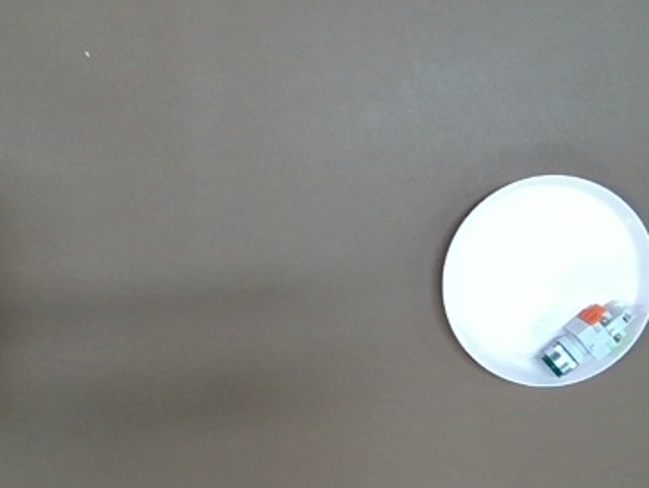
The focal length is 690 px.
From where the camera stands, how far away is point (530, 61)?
0.598 m

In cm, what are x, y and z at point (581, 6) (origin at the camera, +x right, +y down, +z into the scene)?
(21.7, -20.0, 59.4)

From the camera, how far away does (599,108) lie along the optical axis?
1.974 ft

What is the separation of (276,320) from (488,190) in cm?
22.0

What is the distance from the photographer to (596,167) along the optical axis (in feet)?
1.990

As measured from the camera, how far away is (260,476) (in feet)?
2.080

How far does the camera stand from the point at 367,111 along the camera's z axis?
1.979 feet

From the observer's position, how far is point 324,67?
600 mm

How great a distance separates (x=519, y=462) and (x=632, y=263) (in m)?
0.206

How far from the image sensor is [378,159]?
60.7cm

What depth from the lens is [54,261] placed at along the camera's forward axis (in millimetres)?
616

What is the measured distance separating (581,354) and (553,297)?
0.056 meters

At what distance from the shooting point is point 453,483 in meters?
0.634

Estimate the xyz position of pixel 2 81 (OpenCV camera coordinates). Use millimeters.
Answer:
(-281, -142, 602)

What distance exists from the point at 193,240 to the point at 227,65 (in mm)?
154

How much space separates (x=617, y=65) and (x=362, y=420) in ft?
1.253

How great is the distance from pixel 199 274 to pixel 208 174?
0.292 feet

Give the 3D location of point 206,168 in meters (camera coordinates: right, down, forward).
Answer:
(-0.104, -0.065, 0.608)
